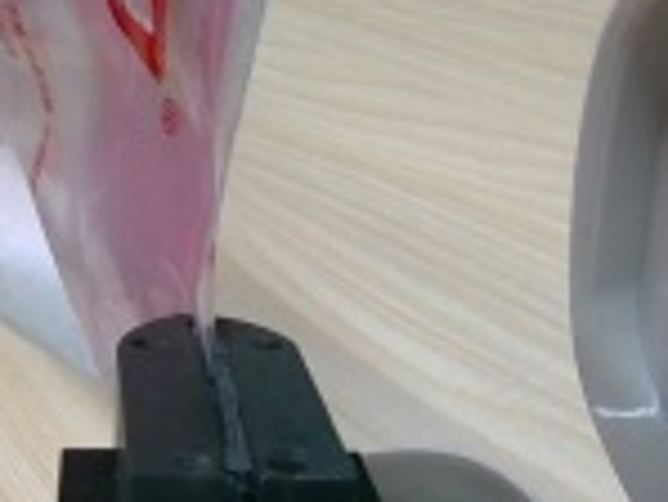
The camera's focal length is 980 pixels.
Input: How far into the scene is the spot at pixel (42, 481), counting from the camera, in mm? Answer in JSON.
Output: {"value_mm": 292}
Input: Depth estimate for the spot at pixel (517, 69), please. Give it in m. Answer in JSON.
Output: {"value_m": 0.438}
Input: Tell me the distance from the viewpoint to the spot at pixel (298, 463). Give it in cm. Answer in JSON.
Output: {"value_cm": 8.1}
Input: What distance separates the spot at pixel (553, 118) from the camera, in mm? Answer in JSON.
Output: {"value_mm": 404}
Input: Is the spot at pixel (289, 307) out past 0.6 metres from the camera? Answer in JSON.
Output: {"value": false}
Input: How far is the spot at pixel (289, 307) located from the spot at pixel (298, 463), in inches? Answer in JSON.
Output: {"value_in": 10.3}
